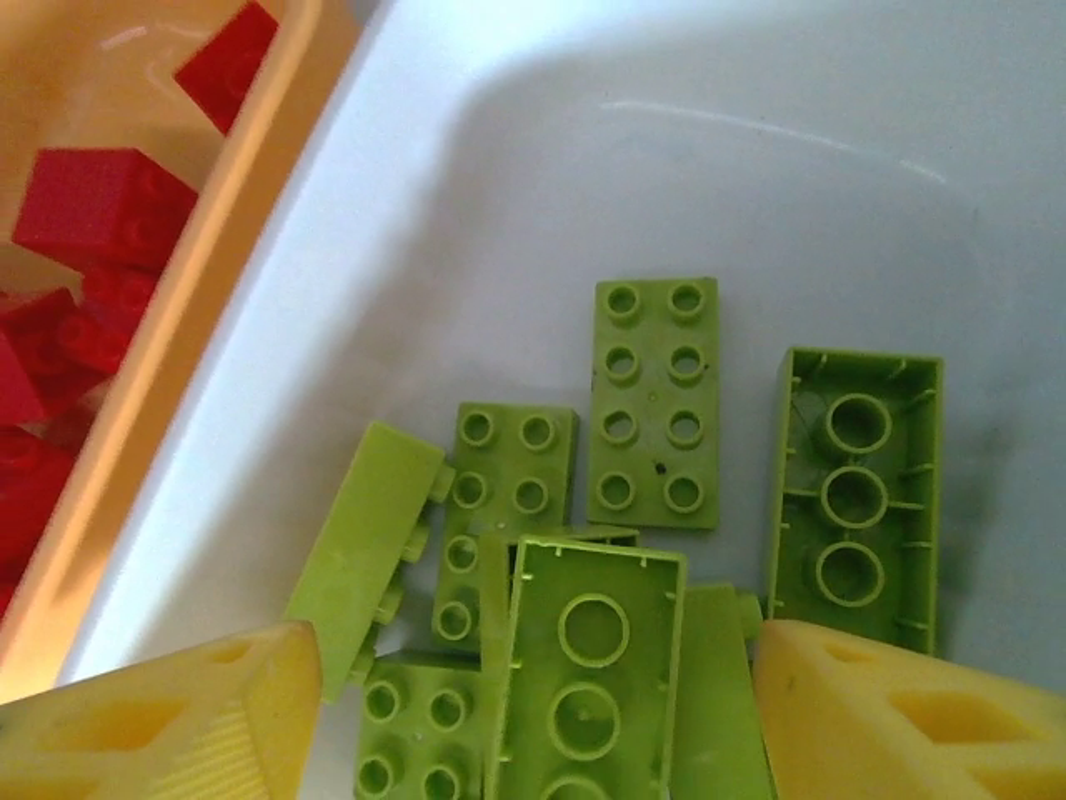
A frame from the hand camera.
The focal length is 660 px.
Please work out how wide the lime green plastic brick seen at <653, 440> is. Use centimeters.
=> about 3.1 cm
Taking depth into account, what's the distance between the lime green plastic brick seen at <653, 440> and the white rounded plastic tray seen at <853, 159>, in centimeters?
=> about 9.2 cm
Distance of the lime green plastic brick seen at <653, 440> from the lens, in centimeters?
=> about 16.1 cm
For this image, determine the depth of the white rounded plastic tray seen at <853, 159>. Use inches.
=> about 6.7 in
